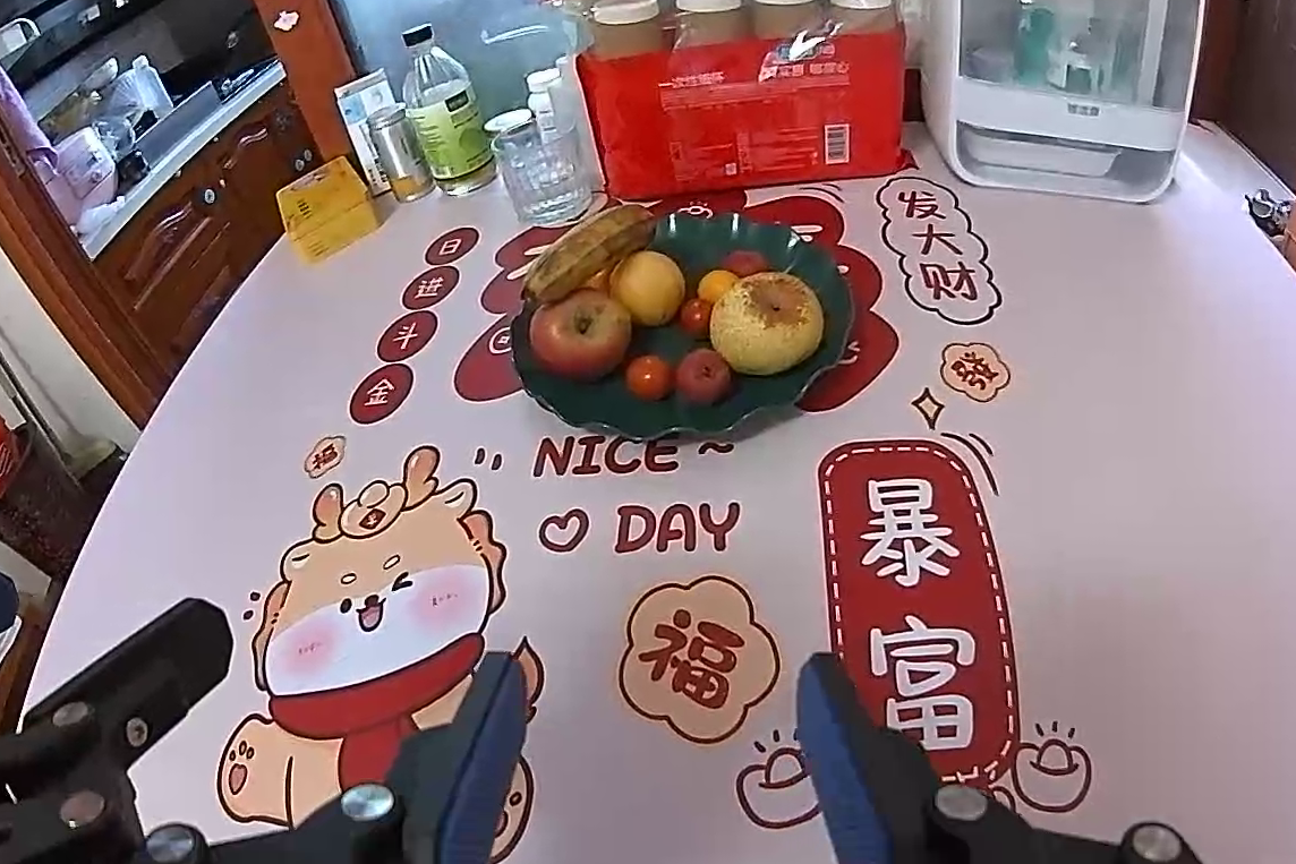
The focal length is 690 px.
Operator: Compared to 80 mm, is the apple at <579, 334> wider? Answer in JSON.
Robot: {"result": false}
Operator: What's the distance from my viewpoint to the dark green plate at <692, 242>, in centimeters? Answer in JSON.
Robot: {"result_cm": 53.3}
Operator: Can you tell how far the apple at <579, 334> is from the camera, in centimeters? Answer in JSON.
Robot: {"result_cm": 43.3}
